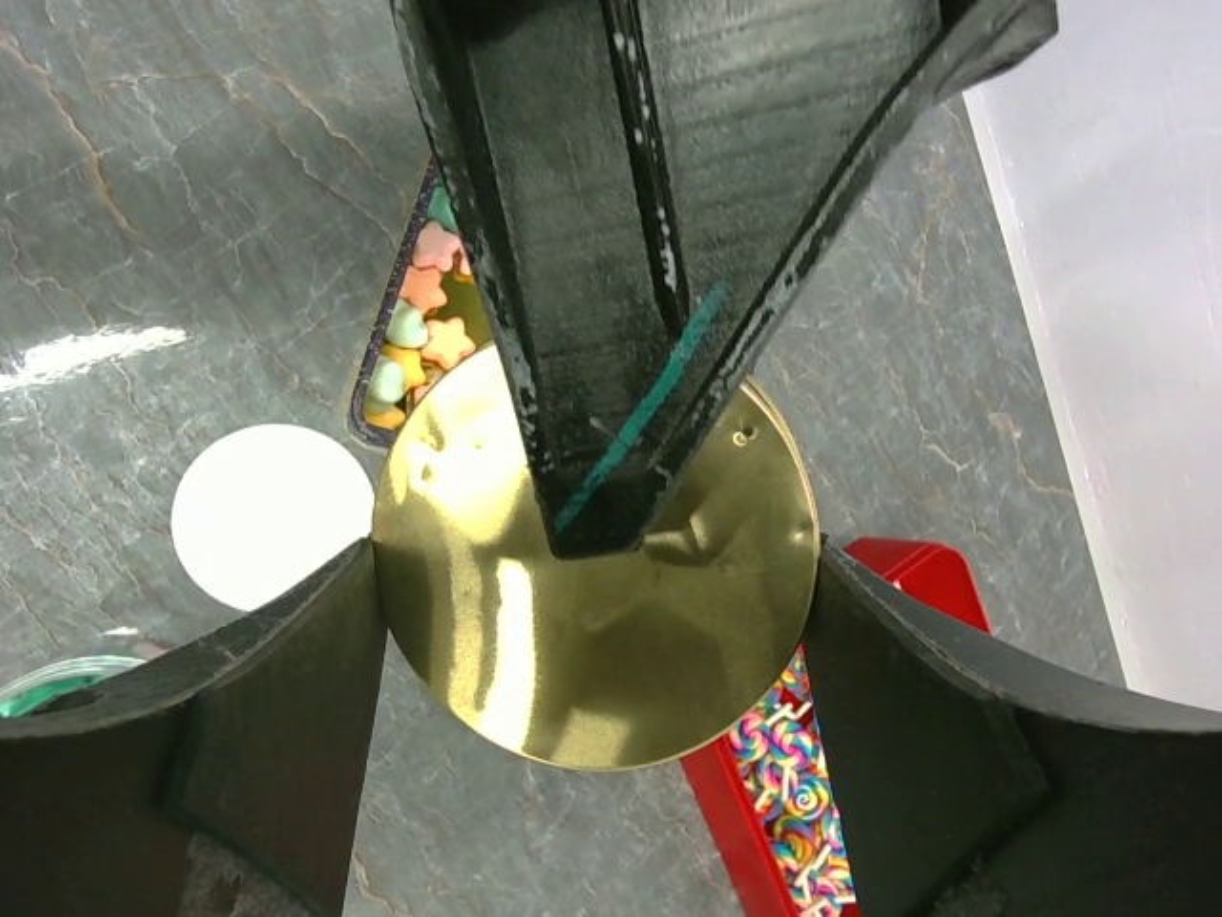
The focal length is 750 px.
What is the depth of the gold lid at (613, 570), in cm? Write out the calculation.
Real size ~ 7.9 cm
Endpoints: (373, 535), (810, 600)
Apparent size = sqrt((810 - 373)**2 + (600 - 535)**2) = 442 px
Depth = focal length * real size / apparent size = 750 * 7.9 / 442 = 13.4 cm
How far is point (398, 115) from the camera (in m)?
0.348
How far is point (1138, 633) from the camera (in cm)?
56.5
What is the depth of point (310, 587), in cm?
11.7
